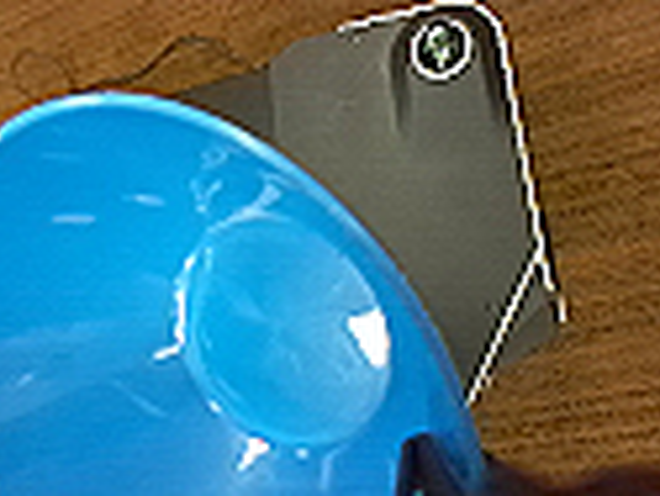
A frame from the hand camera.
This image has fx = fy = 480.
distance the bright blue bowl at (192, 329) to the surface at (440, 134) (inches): 11.3
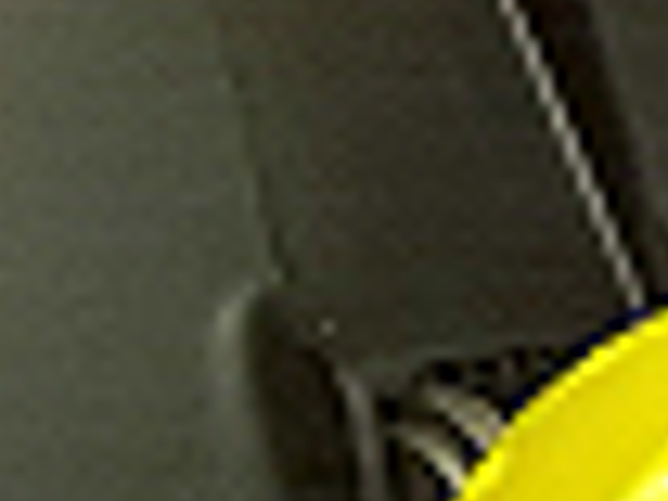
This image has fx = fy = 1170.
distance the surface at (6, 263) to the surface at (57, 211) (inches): 1.2
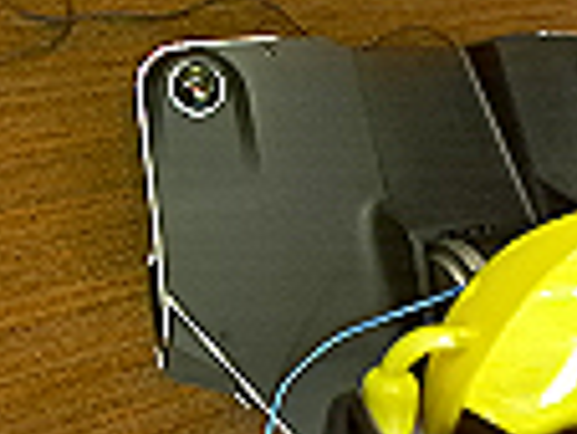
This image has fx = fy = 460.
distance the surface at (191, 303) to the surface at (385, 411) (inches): 12.0
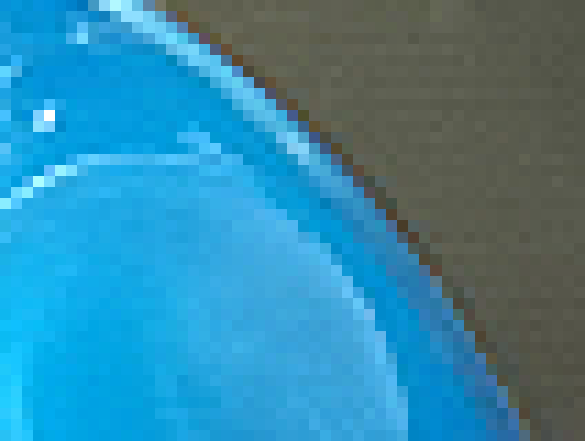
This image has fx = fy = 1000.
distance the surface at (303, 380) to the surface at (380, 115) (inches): 10.5
